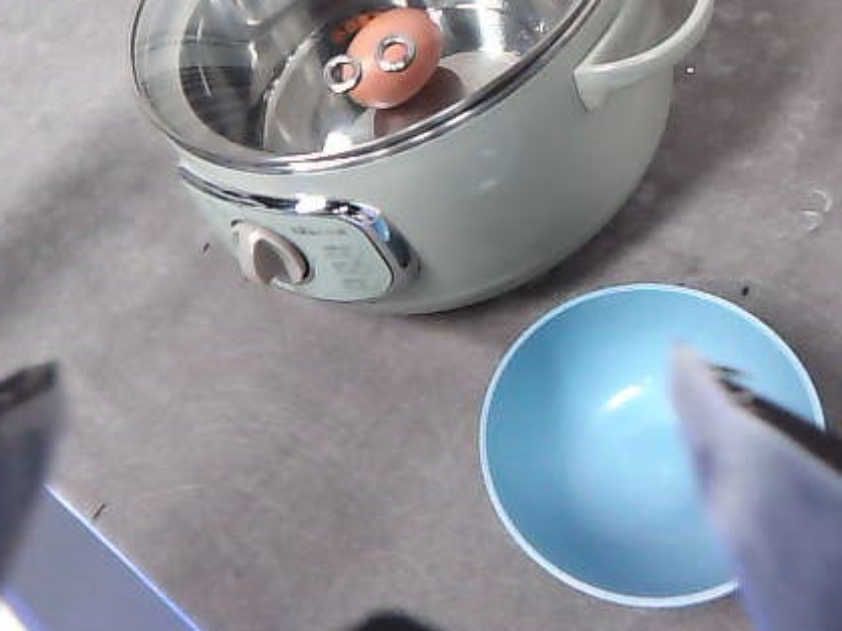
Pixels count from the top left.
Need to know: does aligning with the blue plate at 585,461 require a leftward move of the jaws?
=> no
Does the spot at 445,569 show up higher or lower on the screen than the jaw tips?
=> The spot at 445,569 is lower in the picture.
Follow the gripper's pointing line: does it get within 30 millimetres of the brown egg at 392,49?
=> yes
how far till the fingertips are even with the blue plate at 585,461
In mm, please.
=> 191 millimetres in the pointing direction.
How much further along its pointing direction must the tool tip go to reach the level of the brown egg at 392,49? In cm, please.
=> Around 32.6 centimetres forward.
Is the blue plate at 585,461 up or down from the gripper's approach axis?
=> You'd move down.
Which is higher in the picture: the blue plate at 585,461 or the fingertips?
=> In the picture, the fingertips appear higher than the blue plate at 585,461.
